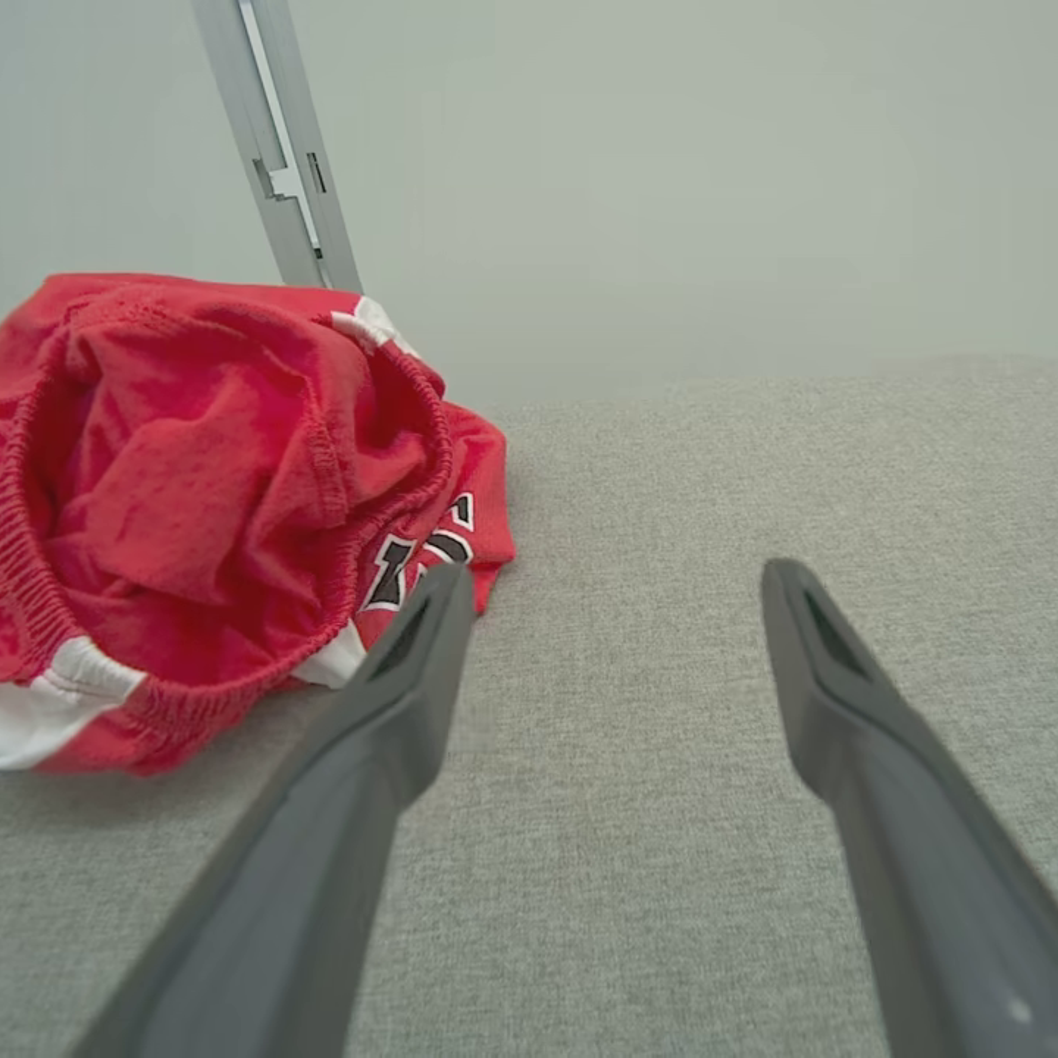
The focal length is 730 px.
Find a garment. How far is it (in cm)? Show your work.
Location: (207, 468)
Edges: (180, 761), (220, 284)
Size in the image = sqrt((220 - 180)^2 + (761 - 284)^2) = 479 px
Physical size: about 14.4 cm
Depth = focal length * physical size / size in the image = 730 * 14.4 / 479 = 21.9 cm
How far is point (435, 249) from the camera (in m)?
0.739
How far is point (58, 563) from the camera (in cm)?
19.9
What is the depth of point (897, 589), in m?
0.275
